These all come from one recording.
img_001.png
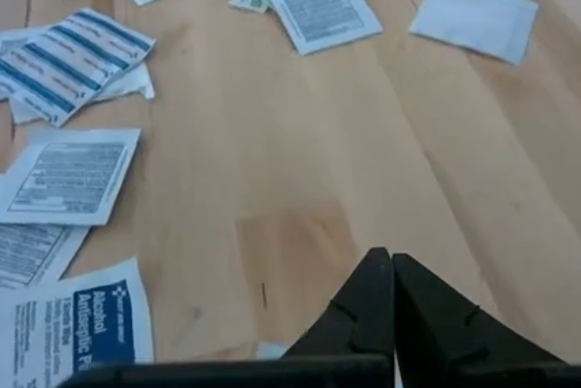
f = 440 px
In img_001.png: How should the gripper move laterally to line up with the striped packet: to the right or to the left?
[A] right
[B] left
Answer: [B]
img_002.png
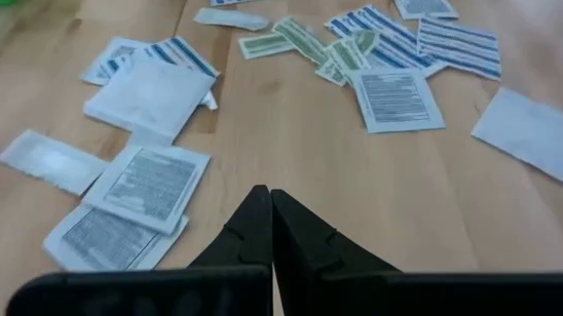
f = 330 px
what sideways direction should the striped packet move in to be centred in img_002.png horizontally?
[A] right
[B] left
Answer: [B]
